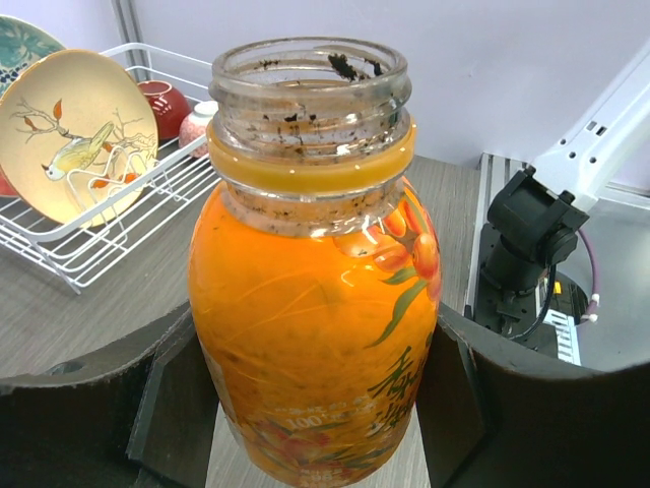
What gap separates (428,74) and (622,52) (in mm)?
271

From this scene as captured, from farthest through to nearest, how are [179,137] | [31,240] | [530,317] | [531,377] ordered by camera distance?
[179,137] > [530,317] > [31,240] > [531,377]

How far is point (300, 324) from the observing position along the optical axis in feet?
0.250

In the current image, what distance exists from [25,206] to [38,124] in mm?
166

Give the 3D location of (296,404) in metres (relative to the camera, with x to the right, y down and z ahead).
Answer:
(-0.007, 0.035, 0.089)

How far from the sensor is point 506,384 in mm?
67

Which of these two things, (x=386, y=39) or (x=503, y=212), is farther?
(x=386, y=39)

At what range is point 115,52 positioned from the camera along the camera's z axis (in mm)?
743

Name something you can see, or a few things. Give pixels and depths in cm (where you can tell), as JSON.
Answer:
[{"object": "squat orange bottle", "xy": [311, 336], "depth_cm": 7.7}, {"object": "white wire rack", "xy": [96, 239]}, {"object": "red bowl", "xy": [168, 105], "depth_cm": 63.3}]

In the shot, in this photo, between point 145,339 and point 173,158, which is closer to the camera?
point 145,339

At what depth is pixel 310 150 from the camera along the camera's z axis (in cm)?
6.6

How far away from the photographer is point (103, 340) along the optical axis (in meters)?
0.410

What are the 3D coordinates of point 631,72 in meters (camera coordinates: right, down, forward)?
(0.267, -0.152, 0.346)

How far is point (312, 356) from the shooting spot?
0.079 m

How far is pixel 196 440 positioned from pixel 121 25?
0.898 meters

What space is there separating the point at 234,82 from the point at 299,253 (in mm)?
31

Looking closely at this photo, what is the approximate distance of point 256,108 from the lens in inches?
2.51

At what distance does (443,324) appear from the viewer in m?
0.105
